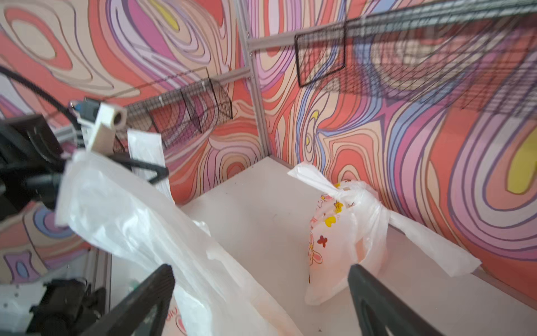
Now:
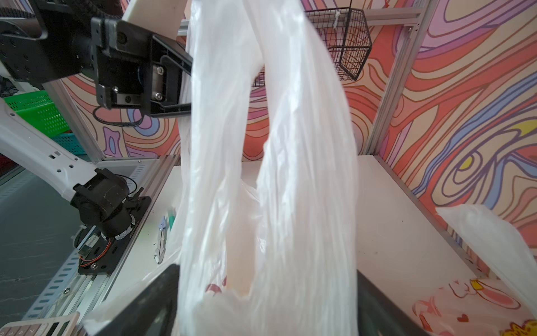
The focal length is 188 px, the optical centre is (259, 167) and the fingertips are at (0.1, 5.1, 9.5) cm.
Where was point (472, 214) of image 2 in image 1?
[299, 168]
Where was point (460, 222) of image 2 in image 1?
[297, 174]
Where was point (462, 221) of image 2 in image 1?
[297, 173]
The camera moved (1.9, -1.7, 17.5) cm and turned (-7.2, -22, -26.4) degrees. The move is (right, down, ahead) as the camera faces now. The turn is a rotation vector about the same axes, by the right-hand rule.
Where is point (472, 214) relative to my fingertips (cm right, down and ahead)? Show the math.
Match in image 1: (299, 168)
Lens distortion: small
Without the rotation = (299, 168) rotated by (7.2, 22, 26.4) degrees = (383, 182)
Shift in x = 383 − 472 = -89 px
Pixels from centre = 383 − 259 = 124 px
Depth = (focal length × move right − pixels from centre × move ahead) ÷ shift = (188 × 1.9 − 124 × 17.5) ÷ (-89) = (357.2 − 2170) ÷ (-89) = -1812.8 ÷ (-89) = 20.4 cm
Right of the camera ≈ 23.2 cm
Down from the camera ≈ 4.7 cm
From the fingertips = (right, down, depth) − fingertips = (23.2, 4.7, 20.4) − (0.1, 5.1, 9.5) = (23.1, -0.4, 10.9) cm
Between the fingers? no
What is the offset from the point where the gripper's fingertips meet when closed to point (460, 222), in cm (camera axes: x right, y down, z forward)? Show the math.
Match in image 1: (297, 174)
Lens distortion: small
Without the rotation = (297, 174) rotated by (7.2, 22, 26.4) degrees = (377, 187)
Shift in x = 377 − 460 = -83 px
Pixels from centre = 377 − 259 = 118 px
Depth = (focal length × move right − pixels from centre × move ahead) ÷ shift = (188 × 1.9 − 118 × 17.5) ÷ (-83) = (357.2 − 2065) ÷ (-83) = -1707.8 ÷ (-83) = 20.6 cm
Right of the camera ≈ 22.1 cm
Down from the camera ≈ 5.6 cm
From the fingertips = (right, down, depth) − fingertips = (22.1, 5.6, 20.6) − (0.1, 5.1, 9.5) = (22.0, 0.5, 11.1) cm
Between the fingers? no
